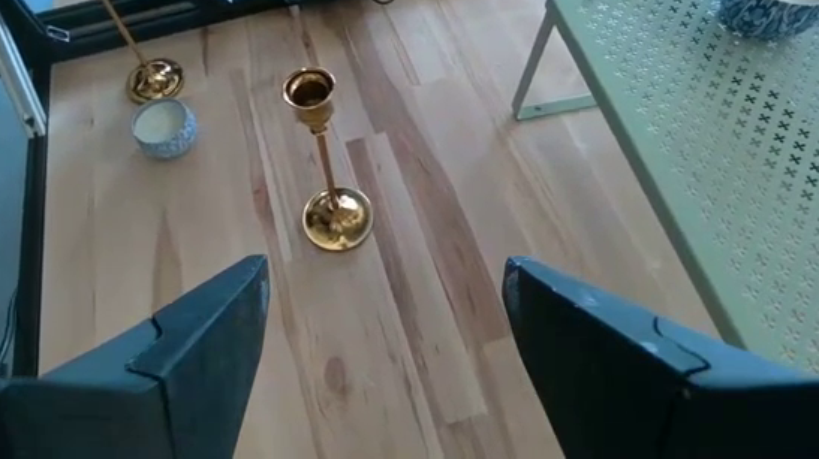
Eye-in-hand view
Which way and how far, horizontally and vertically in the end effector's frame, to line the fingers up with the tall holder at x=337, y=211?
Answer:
left: 0.9 inches, down: 4.8 inches
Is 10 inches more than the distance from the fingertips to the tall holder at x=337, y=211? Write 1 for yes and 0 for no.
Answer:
0
